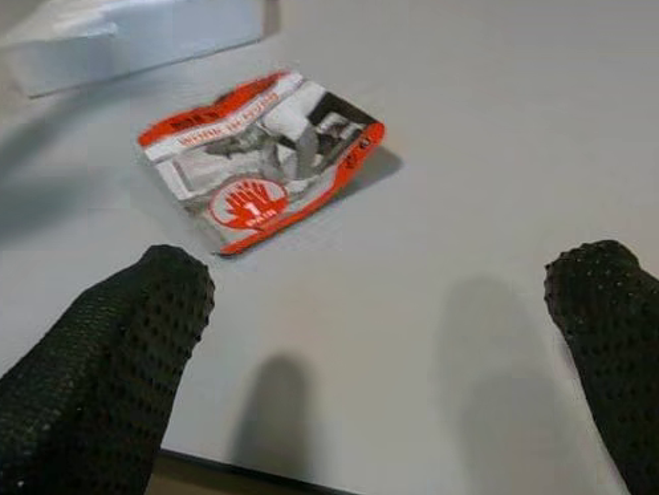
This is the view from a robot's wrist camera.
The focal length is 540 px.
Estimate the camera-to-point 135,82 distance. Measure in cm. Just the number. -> 29.6
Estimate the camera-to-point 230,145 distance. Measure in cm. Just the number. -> 21.0
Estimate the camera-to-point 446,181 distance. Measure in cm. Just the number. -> 17.8
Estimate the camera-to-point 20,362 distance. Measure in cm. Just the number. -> 6.6
